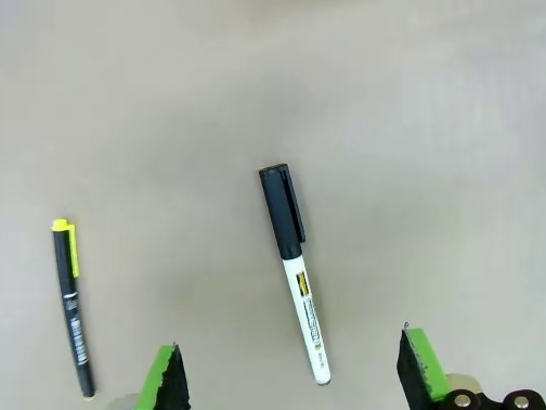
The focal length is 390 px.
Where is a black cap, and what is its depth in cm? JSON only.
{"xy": [276, 180], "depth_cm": 20.3}
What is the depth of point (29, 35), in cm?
18.8
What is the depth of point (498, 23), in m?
0.181
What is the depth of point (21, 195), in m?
0.217
